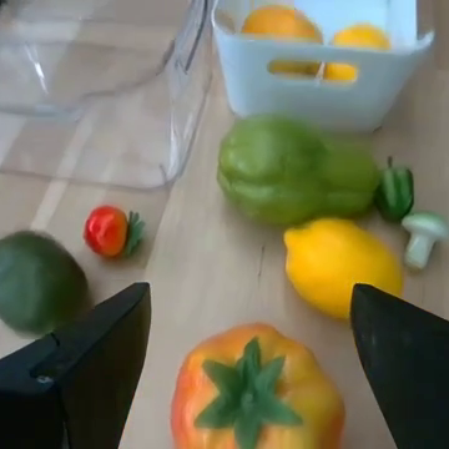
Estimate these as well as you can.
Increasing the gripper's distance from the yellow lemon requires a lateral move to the left.
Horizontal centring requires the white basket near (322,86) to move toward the left.
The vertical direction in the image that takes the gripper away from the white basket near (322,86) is down.
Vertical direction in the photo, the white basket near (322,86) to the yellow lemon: down.
